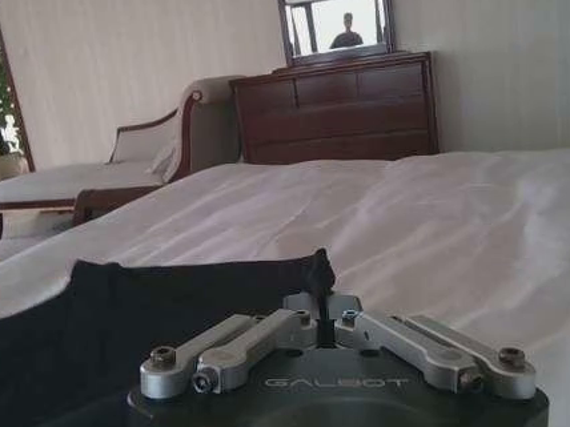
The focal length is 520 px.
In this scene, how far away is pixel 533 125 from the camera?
3.04 m

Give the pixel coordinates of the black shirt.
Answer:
(7,354)

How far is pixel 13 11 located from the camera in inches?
155.76

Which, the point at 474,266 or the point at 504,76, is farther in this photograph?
the point at 504,76

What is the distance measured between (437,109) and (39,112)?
3.07m

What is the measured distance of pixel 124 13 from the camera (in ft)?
12.05

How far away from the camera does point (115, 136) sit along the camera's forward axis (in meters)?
4.00

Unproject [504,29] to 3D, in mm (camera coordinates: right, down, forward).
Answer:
(1273, -1067, 2940)

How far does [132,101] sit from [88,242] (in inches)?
122.85

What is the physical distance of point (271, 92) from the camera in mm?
2996

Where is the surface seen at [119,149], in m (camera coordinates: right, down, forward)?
(-1.233, -0.478, 3.881)

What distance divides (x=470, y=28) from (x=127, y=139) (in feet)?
8.12

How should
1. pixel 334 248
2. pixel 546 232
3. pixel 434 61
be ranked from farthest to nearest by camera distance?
pixel 434 61, pixel 334 248, pixel 546 232

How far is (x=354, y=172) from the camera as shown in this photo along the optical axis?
126.8cm

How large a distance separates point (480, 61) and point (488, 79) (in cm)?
11.4

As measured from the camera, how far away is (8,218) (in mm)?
4290

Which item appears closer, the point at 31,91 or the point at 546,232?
the point at 546,232

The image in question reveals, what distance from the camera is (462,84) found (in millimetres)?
3102
